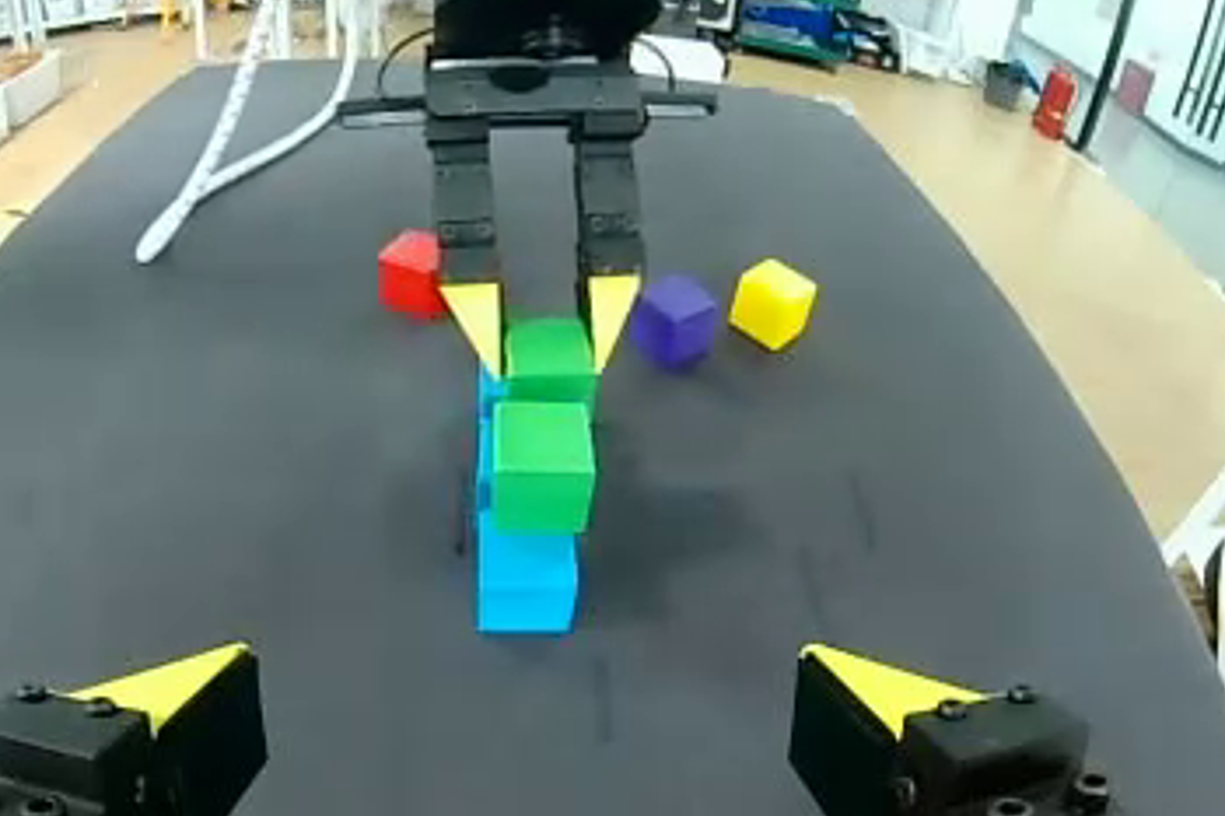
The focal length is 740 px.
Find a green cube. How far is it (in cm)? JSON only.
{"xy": [544, 439], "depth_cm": 22.2}
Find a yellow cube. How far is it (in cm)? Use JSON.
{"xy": [768, 309], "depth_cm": 35.9}
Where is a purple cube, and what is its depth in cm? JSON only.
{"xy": [677, 316], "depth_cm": 32.9}
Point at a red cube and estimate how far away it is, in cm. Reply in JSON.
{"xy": [411, 257], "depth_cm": 34.6}
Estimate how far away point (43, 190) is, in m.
1.999
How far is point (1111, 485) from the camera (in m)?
0.313
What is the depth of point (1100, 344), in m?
1.880
